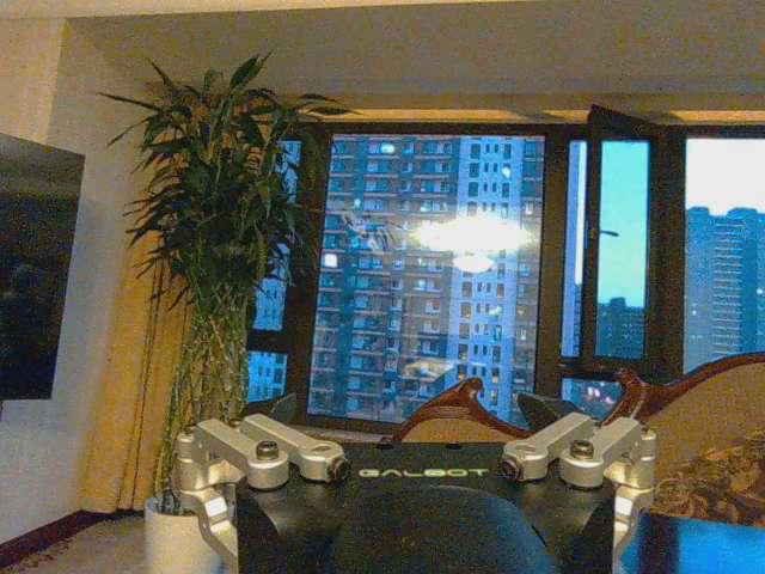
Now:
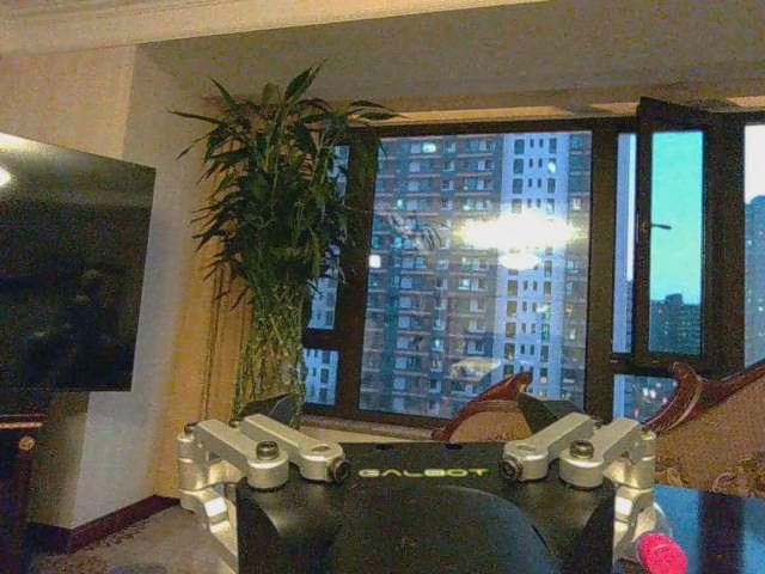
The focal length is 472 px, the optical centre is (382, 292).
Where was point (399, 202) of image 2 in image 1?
[357, 202]
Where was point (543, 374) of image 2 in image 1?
[495, 374]
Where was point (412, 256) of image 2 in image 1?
[368, 256]
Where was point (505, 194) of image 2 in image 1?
[461, 197]
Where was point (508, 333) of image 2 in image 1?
[462, 333]
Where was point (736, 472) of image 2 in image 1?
[677, 478]
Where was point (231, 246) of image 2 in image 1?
[169, 243]
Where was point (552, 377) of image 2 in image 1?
[504, 377]
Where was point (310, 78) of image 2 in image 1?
[258, 67]
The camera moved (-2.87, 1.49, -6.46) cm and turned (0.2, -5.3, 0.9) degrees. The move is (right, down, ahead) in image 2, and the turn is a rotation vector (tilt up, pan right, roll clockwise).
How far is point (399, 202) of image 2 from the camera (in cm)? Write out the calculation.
Same point in image 1: (357, 202)
Lens distortion: small
Without the rotation = (357, 202) rotated by (-0.2, 5.3, -0.9) degrees = (399, 204)
Shift in y = 204 − 202 = 2 px, too small to triangulate
Depth ≈ 276.3 cm
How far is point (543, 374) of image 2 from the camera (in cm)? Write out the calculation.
Same point in image 1: (495, 374)
Lens distortion: small
Without the rotation = (495, 374) rotated by (-0.2, 5.3, -0.9) degrees = (544, 376)
Shift in y = 376 − 374 = 2 px, too small to triangulate
Depth ≈ 250.6 cm
